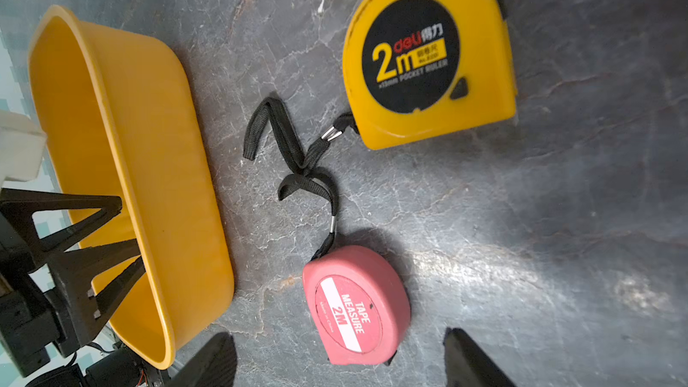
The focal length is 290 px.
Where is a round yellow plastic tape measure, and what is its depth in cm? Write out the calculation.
Pixel: (426, 51)
Endpoints: (343, 69), (507, 29)
Apparent span = √((507 − 343)² + (69 − 29)²) = 169 px
Actual span ≈ 5.6 cm
Distance = focal length × actual span ÷ apparent span = 290 × 5.6 ÷ 169 = 9.6 cm
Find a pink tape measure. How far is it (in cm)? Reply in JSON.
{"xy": [355, 292], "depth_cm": 14.9}
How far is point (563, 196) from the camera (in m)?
0.11
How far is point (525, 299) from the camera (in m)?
0.12
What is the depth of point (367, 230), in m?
0.16
